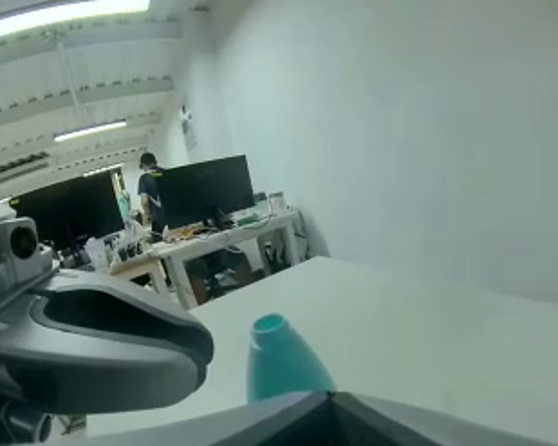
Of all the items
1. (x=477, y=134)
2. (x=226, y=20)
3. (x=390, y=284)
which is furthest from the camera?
(x=226, y=20)

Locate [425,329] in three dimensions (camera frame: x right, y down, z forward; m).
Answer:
(0.206, 0.151, 0.330)

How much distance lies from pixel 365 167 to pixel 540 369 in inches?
50.02

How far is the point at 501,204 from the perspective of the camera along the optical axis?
0.816 meters

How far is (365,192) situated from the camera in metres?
1.401

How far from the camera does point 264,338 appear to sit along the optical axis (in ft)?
0.549

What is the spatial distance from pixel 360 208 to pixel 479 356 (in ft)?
4.151

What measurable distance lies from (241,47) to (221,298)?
213.7 centimetres

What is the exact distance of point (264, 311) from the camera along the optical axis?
51.0 centimetres

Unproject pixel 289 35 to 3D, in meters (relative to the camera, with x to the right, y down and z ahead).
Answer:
(0.027, -1.176, 1.565)

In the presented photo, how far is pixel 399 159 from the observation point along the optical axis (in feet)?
3.855

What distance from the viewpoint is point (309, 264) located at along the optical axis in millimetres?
713

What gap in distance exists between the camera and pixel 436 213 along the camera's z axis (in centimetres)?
107.6

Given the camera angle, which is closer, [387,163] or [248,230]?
[387,163]

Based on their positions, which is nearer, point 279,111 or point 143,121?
point 279,111

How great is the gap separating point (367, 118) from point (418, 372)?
1.256 m

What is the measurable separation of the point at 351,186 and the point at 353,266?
93.4cm

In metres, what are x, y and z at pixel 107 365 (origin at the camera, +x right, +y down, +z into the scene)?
(-0.071, 0.054, 0.095)

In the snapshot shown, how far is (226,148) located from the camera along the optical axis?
2680mm

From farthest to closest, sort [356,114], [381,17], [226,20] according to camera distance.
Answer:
[226,20] → [356,114] → [381,17]

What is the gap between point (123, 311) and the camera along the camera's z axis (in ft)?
0.494

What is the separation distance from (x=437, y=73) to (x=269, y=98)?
124.1 cm

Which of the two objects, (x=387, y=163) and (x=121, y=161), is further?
(x=121, y=161)
